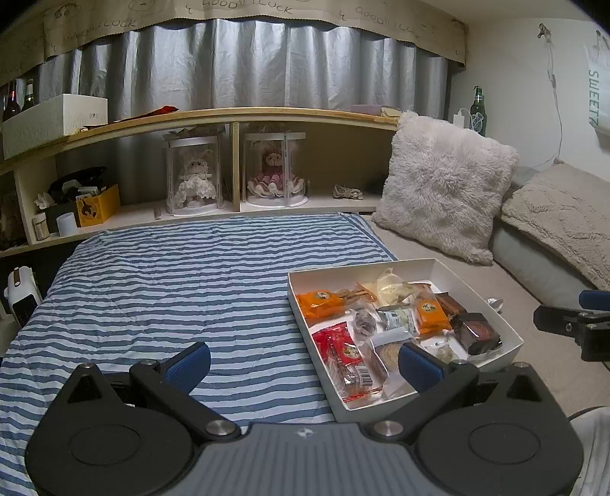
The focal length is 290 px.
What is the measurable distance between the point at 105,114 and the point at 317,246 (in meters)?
0.854

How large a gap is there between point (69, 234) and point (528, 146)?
5.318 ft

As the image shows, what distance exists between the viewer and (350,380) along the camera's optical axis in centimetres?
32.2

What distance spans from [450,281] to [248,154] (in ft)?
2.139

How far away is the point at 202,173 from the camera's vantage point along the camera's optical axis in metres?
0.731

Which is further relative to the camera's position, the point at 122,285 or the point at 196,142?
the point at 196,142

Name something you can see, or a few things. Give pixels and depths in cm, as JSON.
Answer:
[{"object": "red packet", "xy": [341, 353], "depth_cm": 35.8}, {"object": "blue-striped blanket", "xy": [172, 290], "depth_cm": 47.4}, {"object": "wooden shelf", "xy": [236, 115], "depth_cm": 62.1}, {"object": "white box", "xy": [446, 272], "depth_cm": 53.3}]

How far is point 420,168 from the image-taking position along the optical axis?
67.4 cm

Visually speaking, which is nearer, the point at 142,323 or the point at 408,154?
the point at 142,323

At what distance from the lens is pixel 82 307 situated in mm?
389

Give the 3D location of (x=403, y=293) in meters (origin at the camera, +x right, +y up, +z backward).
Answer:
(0.177, -0.025, -0.484)

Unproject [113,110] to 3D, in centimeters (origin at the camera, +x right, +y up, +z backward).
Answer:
(-68.9, 60.8, -72.3)

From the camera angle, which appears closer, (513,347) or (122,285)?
(513,347)

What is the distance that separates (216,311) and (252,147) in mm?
561

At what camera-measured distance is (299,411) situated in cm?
31.2

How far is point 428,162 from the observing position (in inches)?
25.97

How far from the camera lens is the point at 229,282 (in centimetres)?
51.2

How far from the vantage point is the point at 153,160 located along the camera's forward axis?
86.0 cm
